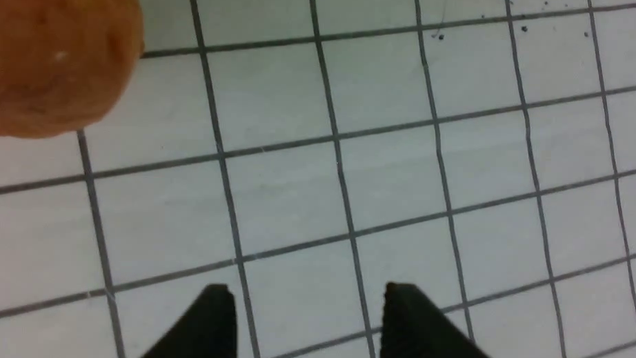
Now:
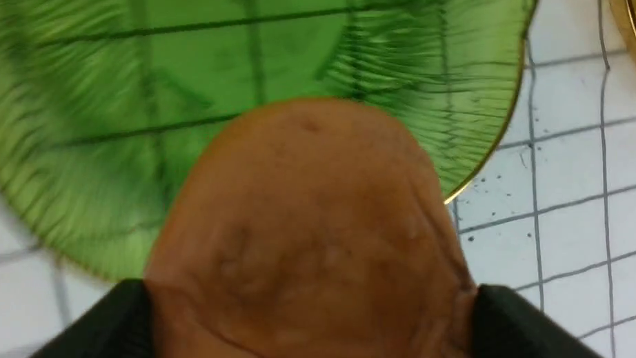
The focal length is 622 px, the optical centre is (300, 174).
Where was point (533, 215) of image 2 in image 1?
[588, 12]
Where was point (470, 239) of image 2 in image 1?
[523, 28]
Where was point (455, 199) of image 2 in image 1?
out of view
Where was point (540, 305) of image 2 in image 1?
[606, 121]
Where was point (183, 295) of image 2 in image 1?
moved
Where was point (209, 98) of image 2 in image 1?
out of view
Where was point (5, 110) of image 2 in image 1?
out of view
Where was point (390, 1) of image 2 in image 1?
out of view
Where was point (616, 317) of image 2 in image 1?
out of view
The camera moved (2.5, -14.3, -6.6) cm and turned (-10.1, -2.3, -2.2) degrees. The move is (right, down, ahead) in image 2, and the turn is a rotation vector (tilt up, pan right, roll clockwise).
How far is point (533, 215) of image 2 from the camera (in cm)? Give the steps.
Match in image 1: (588, 12)
Lens distortion: small
Without the rotation = (588, 12) rotated by (10.1, 2.3, 2.2) degrees = (648, -104)
Disparity in y = -104 - 215 = -319 px
Pixels from centre = -104 - 174 = -278 px
Depth = (focal length * move down - pixels from centre * move ahead) / disparity = (622 * (-14.3) - (-278) * (-6.6)) / (-319) = (-8894.6 - 1834.8) / (-319) = -10729.4 / (-319) = 33.6 cm
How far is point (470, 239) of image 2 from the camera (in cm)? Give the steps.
Match in image 1: (523, 28)
Lens distortion: small
Without the rotation = (523, 28) rotated by (10.1, 2.3, 2.2) degrees = (574, -87)
Disparity in y = -87 - 239 = -326 px
Pixels from centre = -87 - 174 = -261 px
Depth = (focal length * move down - pixels from centre * move ahead) / disparity = (622 * (-14.3) - (-261) * (-6.6)) / (-326) = (-8894.6 - 1722.6) / (-326) = -10617.2 / (-326) = 32.6 cm
